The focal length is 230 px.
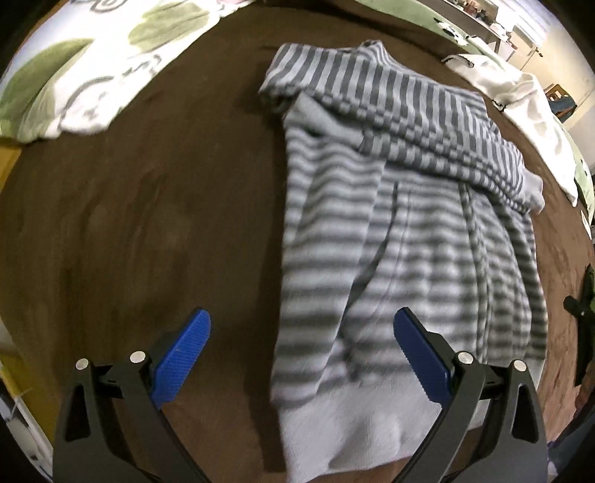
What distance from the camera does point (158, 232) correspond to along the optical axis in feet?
0.521

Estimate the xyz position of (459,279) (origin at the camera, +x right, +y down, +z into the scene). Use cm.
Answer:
(15.3, 3.2, 17.6)

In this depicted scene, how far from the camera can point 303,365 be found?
13.1 cm

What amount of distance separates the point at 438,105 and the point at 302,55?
19.3 cm

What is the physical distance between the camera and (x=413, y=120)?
0.691 feet

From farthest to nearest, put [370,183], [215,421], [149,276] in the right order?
[370,183] > [149,276] > [215,421]

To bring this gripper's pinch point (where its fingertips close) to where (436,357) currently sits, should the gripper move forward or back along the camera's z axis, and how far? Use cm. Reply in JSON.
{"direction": "back", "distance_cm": 6.5}

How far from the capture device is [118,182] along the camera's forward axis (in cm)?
16.7

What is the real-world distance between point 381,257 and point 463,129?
0.701 ft

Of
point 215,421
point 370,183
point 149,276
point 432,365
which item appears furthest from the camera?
point 370,183

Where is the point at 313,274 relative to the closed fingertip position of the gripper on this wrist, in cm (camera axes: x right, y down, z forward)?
(1.0, -1.6, 2.2)

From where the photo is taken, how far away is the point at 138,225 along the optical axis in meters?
0.158

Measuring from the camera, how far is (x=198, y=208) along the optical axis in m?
0.169

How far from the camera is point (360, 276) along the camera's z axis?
167 millimetres

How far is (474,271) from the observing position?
0.179 metres

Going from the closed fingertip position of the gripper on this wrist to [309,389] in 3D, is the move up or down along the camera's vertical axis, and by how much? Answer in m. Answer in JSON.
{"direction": "down", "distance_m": 0.057}

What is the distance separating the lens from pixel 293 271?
0.152m

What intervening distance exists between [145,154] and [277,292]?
19.3cm

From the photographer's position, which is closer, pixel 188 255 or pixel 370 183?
pixel 188 255

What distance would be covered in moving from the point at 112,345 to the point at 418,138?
13.76 inches

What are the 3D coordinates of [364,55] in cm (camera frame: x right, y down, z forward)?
(9.5, -27.0, 22.9)

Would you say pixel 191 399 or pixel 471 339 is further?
pixel 471 339

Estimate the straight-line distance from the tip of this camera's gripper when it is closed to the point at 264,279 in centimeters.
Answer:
4.0

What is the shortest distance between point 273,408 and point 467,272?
0.209 meters

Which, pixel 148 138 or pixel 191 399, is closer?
pixel 191 399

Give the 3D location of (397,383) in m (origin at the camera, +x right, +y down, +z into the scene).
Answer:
(0.075, 0.103, 0.137)

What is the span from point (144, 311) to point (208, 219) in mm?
89
